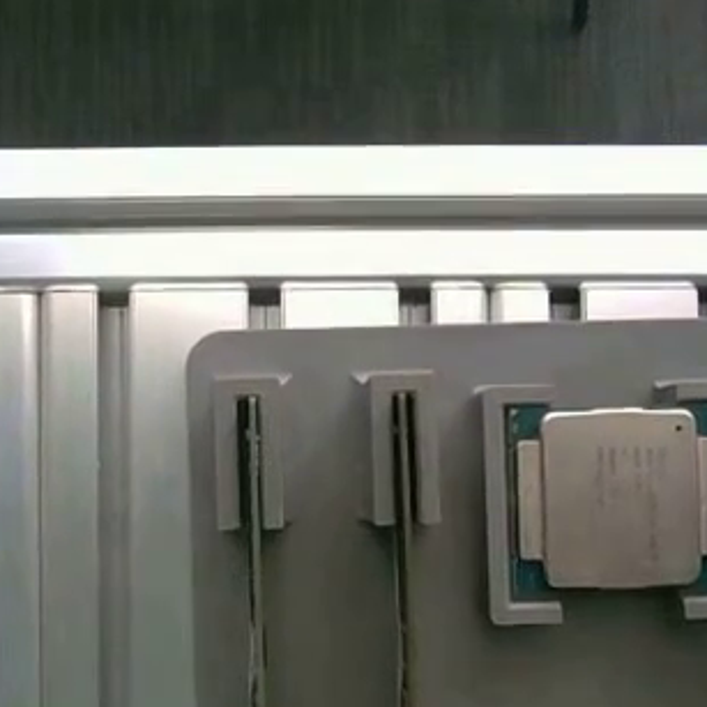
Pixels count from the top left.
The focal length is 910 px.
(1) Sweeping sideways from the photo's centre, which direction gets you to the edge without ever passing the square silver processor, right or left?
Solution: left
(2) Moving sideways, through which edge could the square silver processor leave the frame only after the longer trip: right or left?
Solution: left
